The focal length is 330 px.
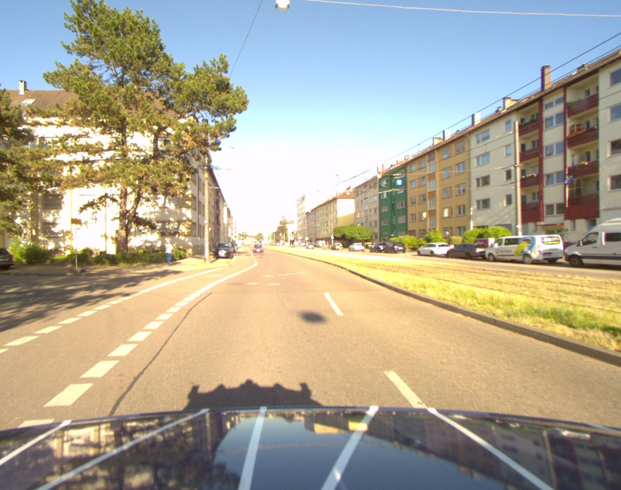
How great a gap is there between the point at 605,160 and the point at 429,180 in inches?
987

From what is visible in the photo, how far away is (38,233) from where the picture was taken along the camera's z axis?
103 ft

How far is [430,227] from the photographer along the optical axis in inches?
2148

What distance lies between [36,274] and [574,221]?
41.8 m

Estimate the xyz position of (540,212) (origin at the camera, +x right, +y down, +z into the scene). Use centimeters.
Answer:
(2218, -323, 3604)

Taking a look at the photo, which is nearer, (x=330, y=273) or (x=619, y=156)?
(x=330, y=273)

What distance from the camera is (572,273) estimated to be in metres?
18.9

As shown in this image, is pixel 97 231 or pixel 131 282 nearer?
pixel 131 282

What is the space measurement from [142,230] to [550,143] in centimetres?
3919

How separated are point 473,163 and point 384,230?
91.4ft

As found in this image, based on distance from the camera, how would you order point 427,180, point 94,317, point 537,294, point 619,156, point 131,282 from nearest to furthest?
point 94,317 < point 537,294 < point 131,282 < point 619,156 < point 427,180

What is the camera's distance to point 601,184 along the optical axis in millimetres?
30500

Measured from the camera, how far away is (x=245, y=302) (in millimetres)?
8934

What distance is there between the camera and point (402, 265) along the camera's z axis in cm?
2180

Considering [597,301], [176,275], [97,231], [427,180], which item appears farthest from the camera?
[427,180]

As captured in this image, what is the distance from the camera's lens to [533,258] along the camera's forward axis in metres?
25.0

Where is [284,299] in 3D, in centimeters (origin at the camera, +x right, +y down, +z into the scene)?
(-86, 165, 982)

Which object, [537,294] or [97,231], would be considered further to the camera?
[97,231]

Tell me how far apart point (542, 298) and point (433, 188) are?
46960mm

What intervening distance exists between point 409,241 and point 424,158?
1388 cm

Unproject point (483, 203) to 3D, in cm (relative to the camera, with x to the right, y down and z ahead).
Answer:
(2062, -514, 4386)

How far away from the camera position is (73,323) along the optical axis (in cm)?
649

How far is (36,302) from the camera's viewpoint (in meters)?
8.90
